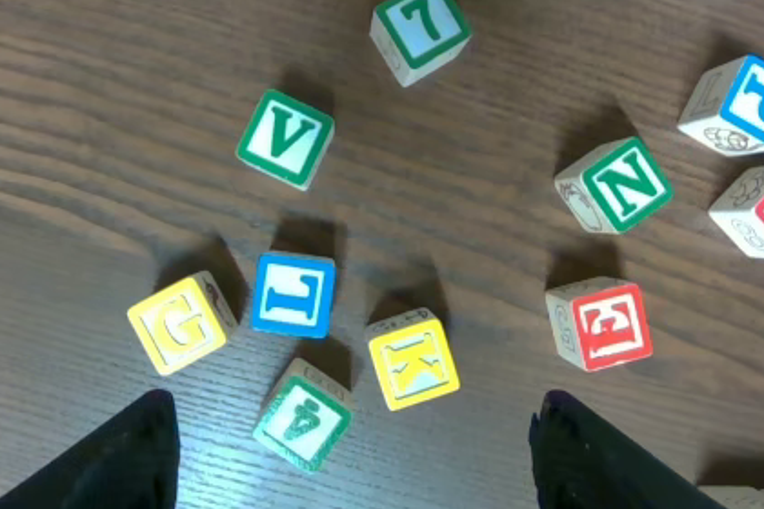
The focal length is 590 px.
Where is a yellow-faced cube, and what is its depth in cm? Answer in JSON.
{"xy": [184, 319], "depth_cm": 23.2}
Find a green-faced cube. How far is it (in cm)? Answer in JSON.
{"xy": [615, 189], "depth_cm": 23.7}
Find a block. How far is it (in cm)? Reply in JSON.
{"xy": [422, 33], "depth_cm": 23.6}
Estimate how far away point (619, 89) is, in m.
0.27
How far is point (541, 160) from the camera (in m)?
0.27
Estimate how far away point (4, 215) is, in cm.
25.9
